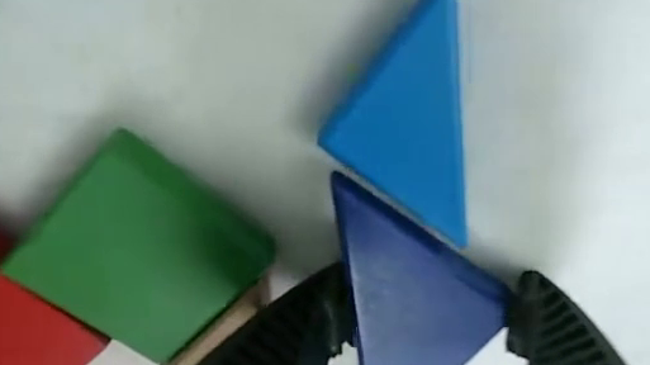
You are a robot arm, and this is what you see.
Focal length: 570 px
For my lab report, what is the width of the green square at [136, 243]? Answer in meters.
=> 0.035
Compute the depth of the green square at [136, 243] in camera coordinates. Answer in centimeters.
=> 10.4
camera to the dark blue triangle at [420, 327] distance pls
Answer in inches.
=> 4.6
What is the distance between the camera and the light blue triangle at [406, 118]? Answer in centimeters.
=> 9.7
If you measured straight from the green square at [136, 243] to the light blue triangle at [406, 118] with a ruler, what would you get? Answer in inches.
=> 2.1
